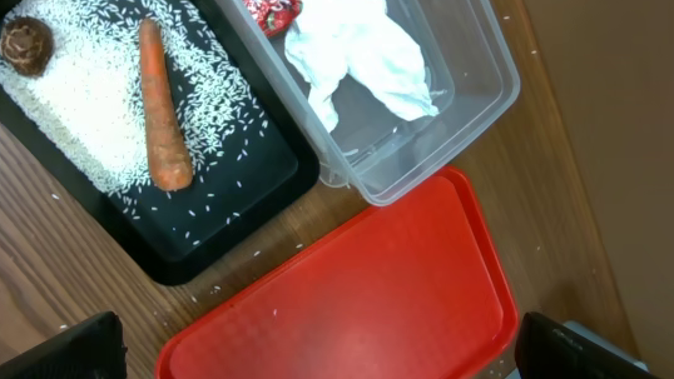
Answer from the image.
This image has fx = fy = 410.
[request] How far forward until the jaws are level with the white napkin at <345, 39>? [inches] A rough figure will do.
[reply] 13 in or so.
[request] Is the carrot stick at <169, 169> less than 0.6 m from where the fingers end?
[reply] Yes.
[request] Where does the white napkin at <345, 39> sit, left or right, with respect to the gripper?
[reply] I'm going with right.
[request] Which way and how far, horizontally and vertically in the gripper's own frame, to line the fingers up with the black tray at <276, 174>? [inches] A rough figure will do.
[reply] Shift 2 in to the left and 4 in down.
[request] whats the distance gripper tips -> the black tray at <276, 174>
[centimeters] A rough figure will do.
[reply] About 33 cm straight-line.
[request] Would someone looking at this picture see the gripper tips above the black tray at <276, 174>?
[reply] No.
